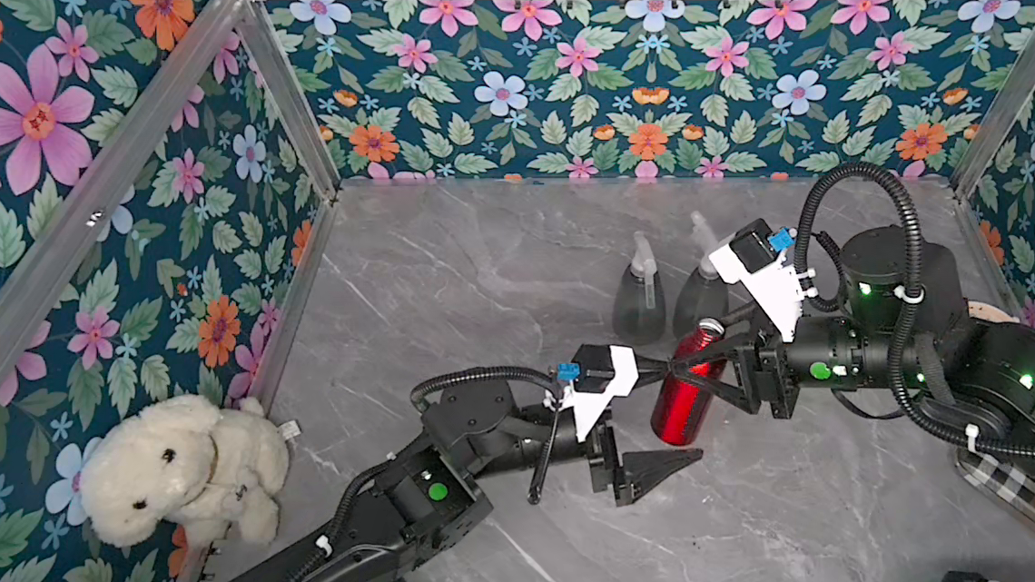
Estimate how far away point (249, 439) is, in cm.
84.5
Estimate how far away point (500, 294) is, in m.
1.08
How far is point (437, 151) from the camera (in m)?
1.21
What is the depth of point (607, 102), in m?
1.14
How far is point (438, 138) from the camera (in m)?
1.19
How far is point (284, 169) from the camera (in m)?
1.14
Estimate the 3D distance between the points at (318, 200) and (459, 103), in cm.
35.9
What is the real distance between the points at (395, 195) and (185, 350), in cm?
45.8
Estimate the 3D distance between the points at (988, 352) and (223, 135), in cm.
99.7
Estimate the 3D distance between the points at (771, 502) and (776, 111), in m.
0.64
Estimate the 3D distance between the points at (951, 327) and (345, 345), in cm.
85.8
